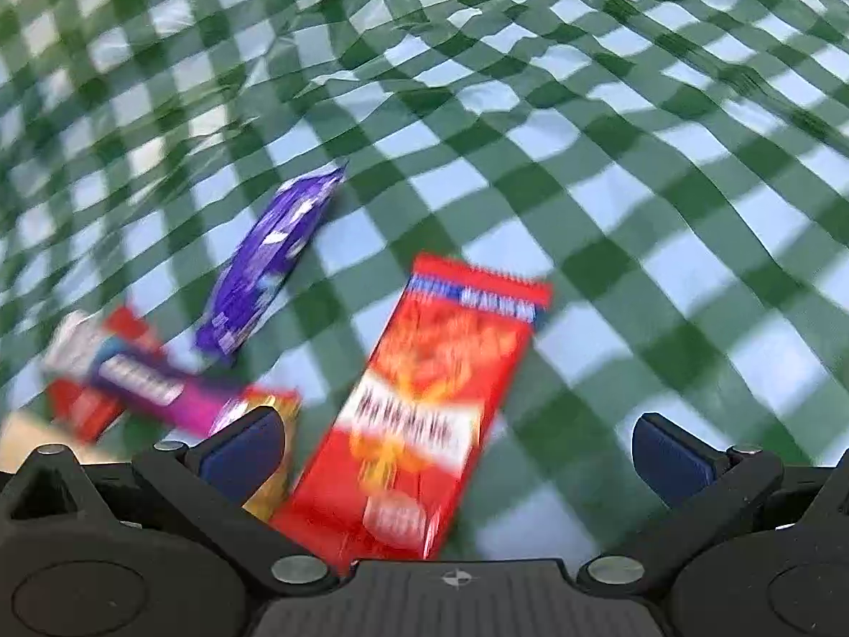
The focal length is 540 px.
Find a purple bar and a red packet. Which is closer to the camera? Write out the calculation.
Purple bar: at (269, 267), depth ~ 25.2 cm
Red packet: at (428, 410), depth ~ 20.0 cm
Depths: 20.0 < 25.2
Closer to the camera: red packet
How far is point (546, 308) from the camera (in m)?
0.222
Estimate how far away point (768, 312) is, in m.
0.195
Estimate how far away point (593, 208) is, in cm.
24.8
